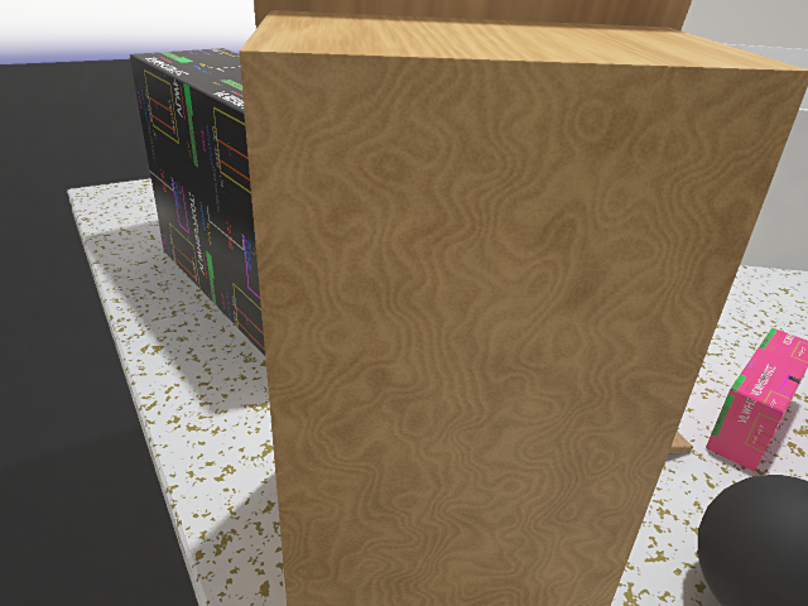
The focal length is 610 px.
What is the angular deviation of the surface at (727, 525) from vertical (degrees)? 28 deg
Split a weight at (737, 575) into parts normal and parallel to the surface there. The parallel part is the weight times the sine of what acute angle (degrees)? 77 deg
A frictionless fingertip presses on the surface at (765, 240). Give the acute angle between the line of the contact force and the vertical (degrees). 90 deg
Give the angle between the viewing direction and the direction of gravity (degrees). 59 deg
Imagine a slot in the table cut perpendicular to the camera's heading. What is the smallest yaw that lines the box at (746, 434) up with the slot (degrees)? 49 deg
